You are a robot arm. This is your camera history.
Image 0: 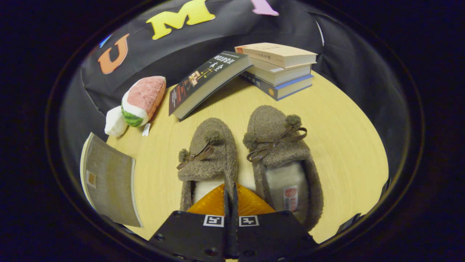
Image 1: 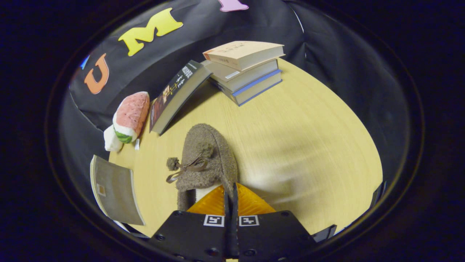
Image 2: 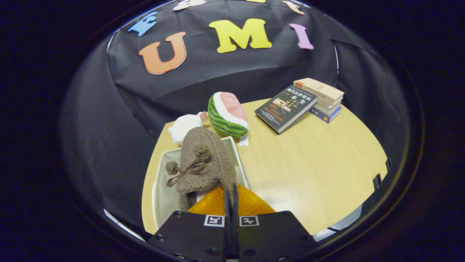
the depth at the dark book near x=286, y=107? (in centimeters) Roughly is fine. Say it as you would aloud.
forty-seven centimetres

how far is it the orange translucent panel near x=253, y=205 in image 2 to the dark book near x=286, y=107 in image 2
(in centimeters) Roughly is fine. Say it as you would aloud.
forty-eight centimetres

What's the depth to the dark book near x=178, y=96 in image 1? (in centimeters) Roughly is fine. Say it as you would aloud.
twenty-seven centimetres

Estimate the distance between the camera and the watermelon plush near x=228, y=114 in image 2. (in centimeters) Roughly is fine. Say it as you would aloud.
forty-two centimetres

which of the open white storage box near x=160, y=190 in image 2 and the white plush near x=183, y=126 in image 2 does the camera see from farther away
the white plush

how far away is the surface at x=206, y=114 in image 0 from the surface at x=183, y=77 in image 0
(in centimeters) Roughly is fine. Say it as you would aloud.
forty-five centimetres

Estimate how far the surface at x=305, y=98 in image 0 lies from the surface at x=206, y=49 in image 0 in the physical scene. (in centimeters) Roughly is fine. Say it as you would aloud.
fifty-five centimetres

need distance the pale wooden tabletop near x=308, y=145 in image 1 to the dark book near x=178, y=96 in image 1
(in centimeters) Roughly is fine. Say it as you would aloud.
thirty-two centimetres

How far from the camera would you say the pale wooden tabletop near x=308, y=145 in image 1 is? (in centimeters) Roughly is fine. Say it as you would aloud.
eighteen centimetres

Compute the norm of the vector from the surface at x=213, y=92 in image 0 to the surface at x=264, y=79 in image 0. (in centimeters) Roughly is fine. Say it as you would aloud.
fourteen centimetres

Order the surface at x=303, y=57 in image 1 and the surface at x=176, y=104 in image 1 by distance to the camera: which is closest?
the surface at x=176, y=104 in image 1

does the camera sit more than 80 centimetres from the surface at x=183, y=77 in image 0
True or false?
false

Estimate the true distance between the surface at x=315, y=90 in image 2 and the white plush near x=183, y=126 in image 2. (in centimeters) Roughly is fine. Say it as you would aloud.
sixty-four centimetres

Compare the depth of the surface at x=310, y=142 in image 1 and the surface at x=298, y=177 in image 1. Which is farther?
the surface at x=310, y=142 in image 1

